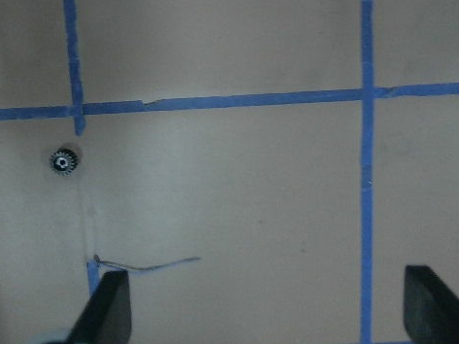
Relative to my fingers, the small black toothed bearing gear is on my left.
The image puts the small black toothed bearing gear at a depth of 39cm.
